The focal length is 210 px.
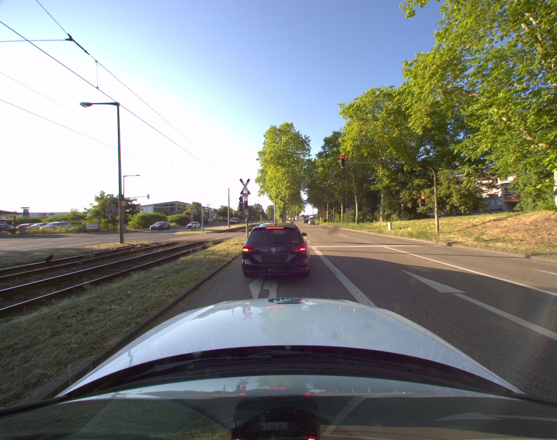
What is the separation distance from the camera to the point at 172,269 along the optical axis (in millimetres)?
6110

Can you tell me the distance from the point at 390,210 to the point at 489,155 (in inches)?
801

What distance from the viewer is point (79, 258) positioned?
9799mm

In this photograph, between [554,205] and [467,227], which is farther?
[467,227]

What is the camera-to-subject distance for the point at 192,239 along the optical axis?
1686 cm

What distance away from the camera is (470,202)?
2300cm

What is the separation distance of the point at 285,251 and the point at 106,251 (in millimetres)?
12765

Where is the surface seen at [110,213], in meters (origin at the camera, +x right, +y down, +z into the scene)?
(-28.36, -0.83, 34.43)

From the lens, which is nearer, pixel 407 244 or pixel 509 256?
pixel 509 256

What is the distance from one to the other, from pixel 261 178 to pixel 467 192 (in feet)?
147

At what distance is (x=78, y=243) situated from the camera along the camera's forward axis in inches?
701

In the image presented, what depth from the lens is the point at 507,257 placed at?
7956mm

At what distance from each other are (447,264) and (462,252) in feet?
11.3

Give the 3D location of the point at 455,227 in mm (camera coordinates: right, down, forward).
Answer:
(12989, 645, 15618)

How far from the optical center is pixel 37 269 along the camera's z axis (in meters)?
7.83

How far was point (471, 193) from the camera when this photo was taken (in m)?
23.8

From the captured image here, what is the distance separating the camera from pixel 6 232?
28739 millimetres

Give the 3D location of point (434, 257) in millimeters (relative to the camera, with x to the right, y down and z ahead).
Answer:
(5910, 1466, 8094)

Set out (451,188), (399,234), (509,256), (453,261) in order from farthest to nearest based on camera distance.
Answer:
(451,188)
(399,234)
(509,256)
(453,261)

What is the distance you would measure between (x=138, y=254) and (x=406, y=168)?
124 ft

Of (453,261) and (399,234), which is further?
(399,234)

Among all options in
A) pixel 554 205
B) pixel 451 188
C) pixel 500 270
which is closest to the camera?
pixel 500 270

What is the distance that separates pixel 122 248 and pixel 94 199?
119 feet
